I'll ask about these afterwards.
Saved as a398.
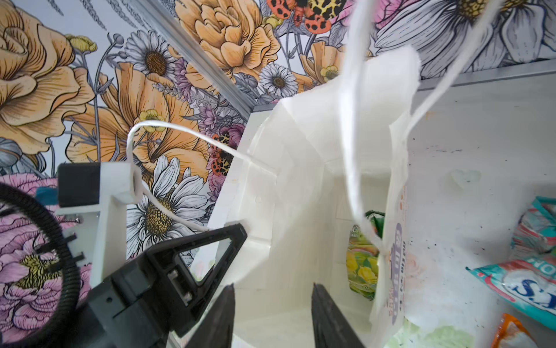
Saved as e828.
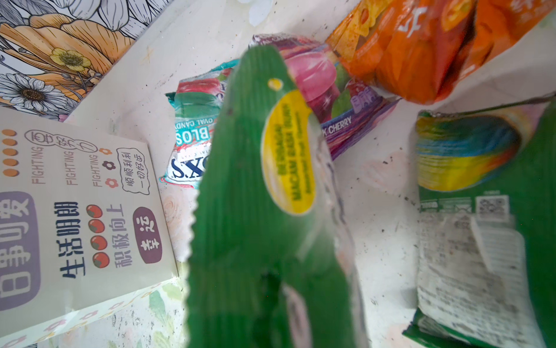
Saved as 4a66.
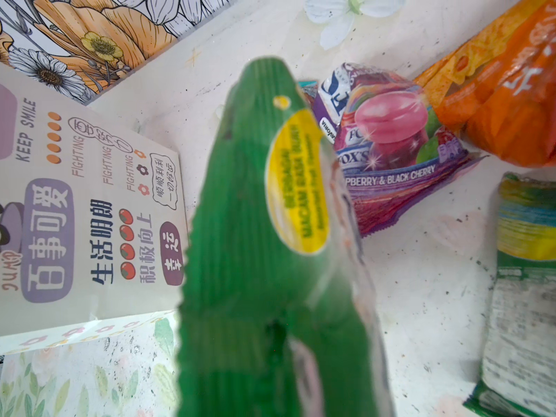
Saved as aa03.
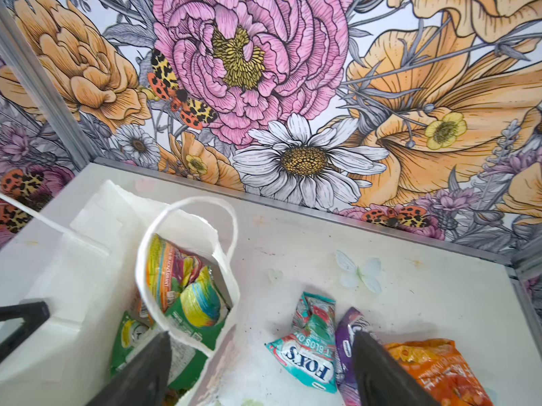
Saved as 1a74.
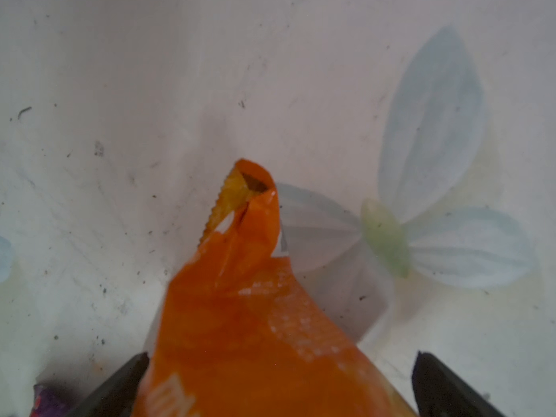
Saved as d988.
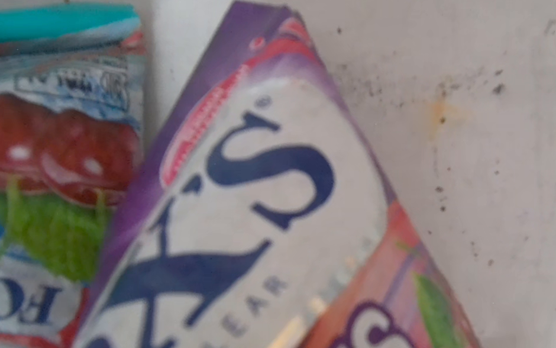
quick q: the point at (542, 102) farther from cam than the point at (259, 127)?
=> yes
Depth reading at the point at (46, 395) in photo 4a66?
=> ~15 inches
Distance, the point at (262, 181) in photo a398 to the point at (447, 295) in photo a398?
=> ~12 inches
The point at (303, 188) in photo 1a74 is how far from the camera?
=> ~4 inches
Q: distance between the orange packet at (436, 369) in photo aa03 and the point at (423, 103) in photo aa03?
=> ~16 inches
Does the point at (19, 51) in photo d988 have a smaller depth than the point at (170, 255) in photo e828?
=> yes
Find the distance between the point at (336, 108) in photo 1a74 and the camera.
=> ~4 inches
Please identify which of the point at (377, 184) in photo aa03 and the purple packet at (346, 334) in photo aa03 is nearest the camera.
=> the purple packet at (346, 334) in photo aa03
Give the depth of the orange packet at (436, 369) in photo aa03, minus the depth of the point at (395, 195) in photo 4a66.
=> 8 inches
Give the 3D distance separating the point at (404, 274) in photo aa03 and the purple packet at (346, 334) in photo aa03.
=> ~9 inches
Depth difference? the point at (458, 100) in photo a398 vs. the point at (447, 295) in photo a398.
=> ~3 inches
